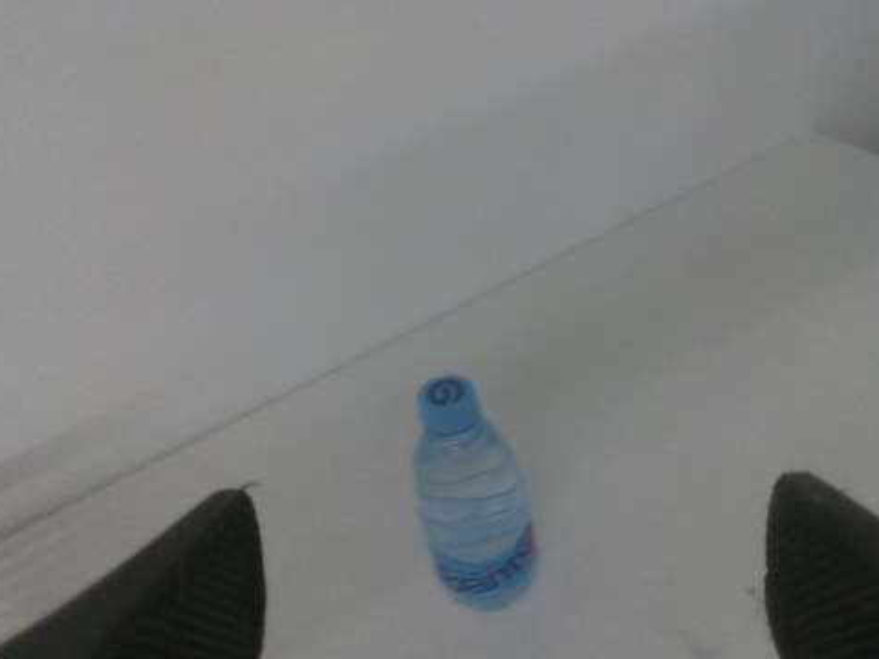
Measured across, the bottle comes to 6.0 centimeters.
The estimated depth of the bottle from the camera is 42.9 centimeters.
